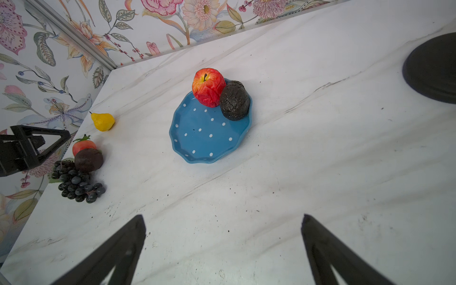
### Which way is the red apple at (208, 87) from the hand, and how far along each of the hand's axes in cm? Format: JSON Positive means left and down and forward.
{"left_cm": 3.1, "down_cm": -2.7, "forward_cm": 26.1}

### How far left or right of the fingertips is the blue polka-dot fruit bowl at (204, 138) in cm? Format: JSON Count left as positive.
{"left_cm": 4.2}

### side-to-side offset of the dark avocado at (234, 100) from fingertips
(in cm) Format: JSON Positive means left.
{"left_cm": -1.8}

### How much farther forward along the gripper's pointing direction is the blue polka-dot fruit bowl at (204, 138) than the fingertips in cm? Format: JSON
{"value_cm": 24.3}

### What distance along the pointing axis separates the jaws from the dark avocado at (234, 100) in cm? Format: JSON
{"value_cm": 22.1}

